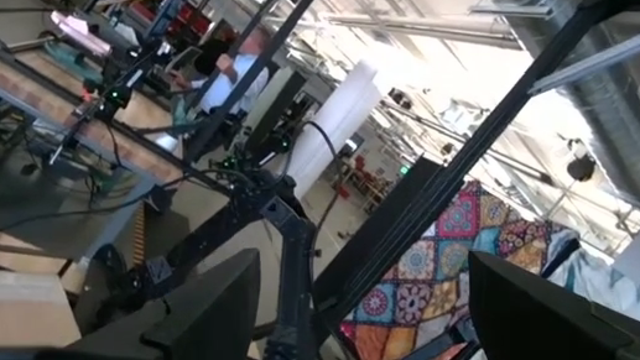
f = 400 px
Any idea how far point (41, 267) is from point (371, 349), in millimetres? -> 2716 mm
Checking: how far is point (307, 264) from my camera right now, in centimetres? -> 64.2 cm
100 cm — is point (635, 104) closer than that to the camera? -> no
